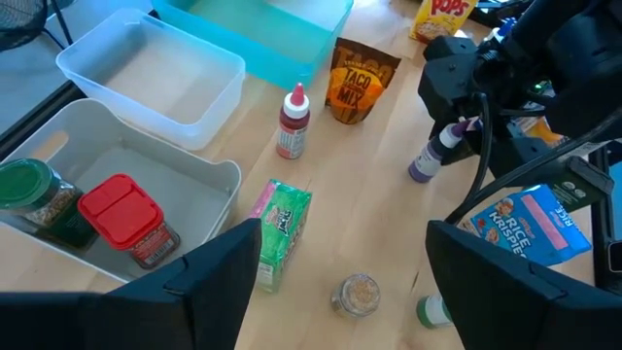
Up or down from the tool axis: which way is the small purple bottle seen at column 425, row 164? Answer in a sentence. For pointing at the small purple bottle seen at column 425, row 164, the required vertical shift in the gripper's frame is down.
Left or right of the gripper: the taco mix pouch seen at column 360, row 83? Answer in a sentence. Relative to the gripper, the taco mix pouch seen at column 360, row 83 is on the right.
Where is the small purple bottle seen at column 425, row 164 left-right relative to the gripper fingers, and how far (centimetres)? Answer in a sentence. I need to move sideways to line up with the small purple bottle seen at column 425, row 164, and the move is 13.3 centimetres to the right.
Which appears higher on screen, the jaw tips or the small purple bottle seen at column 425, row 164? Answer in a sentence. The small purple bottle seen at column 425, row 164 is higher in the image.
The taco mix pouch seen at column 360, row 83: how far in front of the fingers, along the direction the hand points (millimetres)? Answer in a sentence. The taco mix pouch seen at column 360, row 83 lies ahead of the gripper tips, along the gripper axis, by 325 millimetres.
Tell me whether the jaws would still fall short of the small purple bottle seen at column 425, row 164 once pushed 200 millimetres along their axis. yes
